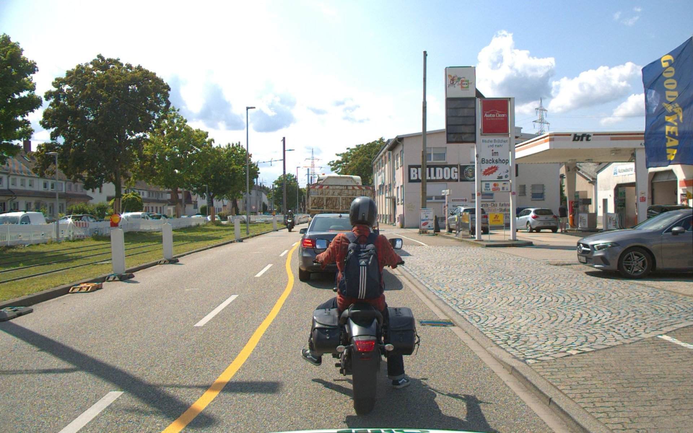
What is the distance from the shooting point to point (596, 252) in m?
12.6

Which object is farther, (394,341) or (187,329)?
(187,329)

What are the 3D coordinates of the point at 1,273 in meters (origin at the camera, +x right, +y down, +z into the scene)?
(-9.68, 1.60, 16.10)

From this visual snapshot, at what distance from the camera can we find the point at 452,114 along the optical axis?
2573 cm

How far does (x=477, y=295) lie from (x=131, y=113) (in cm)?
3422

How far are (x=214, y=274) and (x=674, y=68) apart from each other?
13976 mm

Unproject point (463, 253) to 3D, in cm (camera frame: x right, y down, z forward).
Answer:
(382, 131, 1993)

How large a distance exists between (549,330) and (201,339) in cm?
433

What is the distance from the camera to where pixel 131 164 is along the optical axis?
46.1 m

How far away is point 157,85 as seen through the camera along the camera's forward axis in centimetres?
4304

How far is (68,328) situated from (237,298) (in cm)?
302

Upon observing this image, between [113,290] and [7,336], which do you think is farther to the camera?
[113,290]

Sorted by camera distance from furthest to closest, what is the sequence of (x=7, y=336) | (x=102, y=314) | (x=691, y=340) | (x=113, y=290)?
(x=113, y=290)
(x=102, y=314)
(x=7, y=336)
(x=691, y=340)

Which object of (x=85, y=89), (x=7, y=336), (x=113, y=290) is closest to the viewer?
(x=7, y=336)

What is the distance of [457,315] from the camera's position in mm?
8677

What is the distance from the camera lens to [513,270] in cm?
1417

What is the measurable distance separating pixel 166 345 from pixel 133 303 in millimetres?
3825

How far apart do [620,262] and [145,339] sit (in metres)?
9.62

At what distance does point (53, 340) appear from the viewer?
7.22 meters

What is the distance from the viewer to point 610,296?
9688mm

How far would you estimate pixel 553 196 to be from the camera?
60.1m

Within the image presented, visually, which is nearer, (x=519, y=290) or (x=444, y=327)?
(x=444, y=327)

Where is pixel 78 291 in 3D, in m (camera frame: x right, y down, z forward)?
(-5.66, 1.55, 12.05)
